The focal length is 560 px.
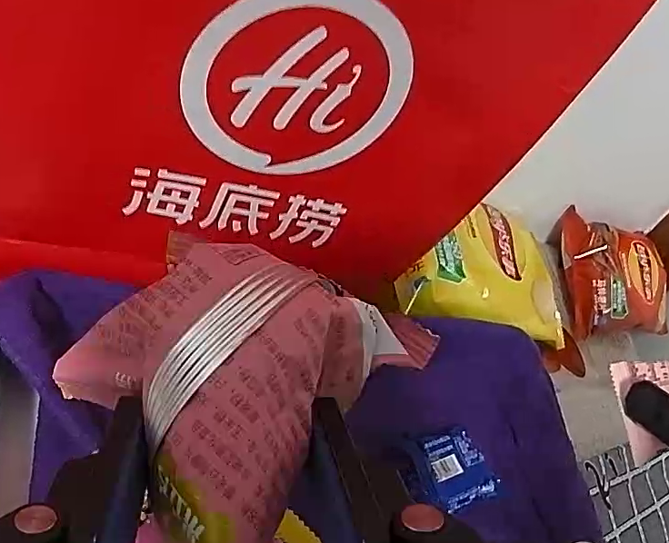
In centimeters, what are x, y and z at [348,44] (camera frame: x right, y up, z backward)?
(0.7, 7.6, -17.8)

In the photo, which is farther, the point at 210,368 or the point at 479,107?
the point at 479,107

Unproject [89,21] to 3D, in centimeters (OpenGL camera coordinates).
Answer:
(-7.0, 7.6, -14.4)

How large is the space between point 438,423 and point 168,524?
25.2 centimetres

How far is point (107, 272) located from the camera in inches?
9.40

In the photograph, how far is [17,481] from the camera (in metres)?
0.19

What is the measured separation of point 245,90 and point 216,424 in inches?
4.91

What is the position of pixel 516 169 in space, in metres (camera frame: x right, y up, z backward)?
(0.155, 0.084, -0.448)

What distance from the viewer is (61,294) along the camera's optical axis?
225mm

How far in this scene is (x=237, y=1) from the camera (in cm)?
15.5

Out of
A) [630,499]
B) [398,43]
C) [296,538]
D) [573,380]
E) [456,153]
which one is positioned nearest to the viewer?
[398,43]

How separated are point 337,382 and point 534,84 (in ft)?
0.50

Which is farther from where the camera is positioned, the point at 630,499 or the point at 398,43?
the point at 630,499

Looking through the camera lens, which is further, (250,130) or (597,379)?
(597,379)

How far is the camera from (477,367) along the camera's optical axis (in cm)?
35.7

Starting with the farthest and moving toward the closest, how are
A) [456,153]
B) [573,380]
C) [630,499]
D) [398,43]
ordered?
[573,380] → [630,499] → [456,153] → [398,43]

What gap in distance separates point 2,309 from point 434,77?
0.641ft

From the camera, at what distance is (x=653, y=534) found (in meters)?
0.39

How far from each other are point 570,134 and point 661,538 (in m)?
0.35

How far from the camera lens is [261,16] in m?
0.16

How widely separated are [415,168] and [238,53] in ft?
0.32

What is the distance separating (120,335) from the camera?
0.12 meters

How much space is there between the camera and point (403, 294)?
34.7 cm
